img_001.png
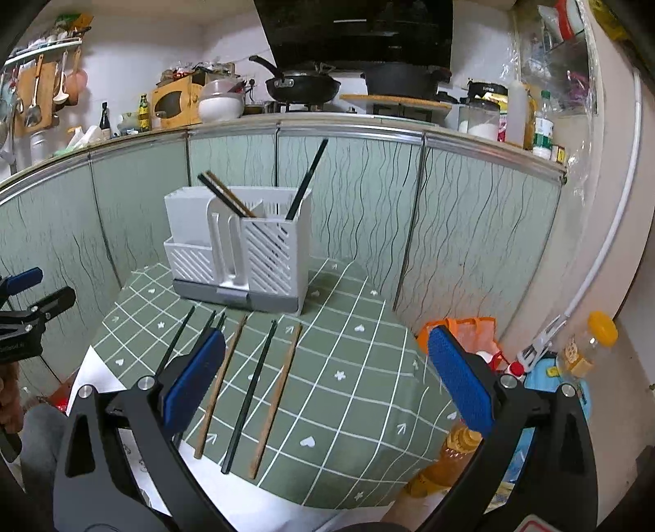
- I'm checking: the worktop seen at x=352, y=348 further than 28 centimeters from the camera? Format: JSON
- {"value": true}
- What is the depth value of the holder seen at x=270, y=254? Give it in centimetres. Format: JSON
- {"value_cm": 34.1}
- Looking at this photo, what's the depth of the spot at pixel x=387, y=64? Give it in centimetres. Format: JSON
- {"value_cm": 67.9}
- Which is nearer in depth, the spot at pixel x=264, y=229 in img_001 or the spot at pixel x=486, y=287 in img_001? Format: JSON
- {"value": "spot at pixel x=264, y=229 in img_001"}
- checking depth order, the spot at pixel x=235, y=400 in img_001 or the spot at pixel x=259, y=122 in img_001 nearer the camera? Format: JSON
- {"value": "spot at pixel x=235, y=400 in img_001"}
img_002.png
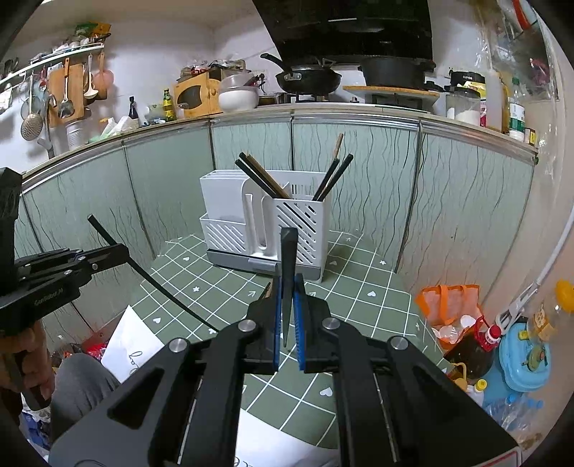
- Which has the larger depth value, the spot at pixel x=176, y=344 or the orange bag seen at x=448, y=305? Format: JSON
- {"value": "orange bag seen at x=448, y=305"}
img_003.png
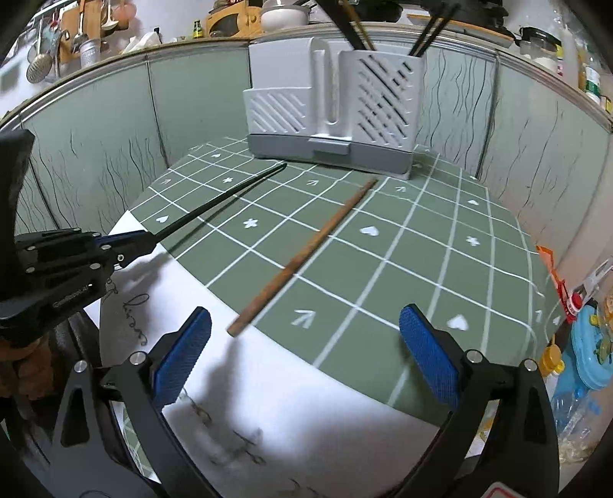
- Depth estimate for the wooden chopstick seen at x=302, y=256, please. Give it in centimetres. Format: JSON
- {"value_cm": 18.3}
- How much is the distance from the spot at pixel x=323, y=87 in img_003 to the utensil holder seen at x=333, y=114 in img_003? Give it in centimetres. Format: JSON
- {"value_cm": 3.9}
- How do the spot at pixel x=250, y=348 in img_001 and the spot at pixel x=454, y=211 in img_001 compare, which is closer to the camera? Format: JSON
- {"value": "spot at pixel x=250, y=348 in img_001"}
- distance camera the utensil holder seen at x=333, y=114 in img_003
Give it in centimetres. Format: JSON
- {"value_cm": 26.7}
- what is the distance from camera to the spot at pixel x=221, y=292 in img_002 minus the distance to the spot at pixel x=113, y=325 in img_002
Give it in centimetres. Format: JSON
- {"value_cm": -30.0}
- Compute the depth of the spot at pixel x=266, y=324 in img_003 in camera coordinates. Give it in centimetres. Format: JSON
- {"value_cm": 14.2}
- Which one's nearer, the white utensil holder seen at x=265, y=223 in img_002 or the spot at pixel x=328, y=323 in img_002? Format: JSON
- {"value": "spot at pixel x=328, y=323 in img_002"}
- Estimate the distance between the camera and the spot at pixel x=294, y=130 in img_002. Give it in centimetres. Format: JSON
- {"value_cm": 74.8}
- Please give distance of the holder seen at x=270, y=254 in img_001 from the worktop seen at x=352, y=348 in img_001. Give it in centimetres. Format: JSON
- {"value_cm": 17.6}
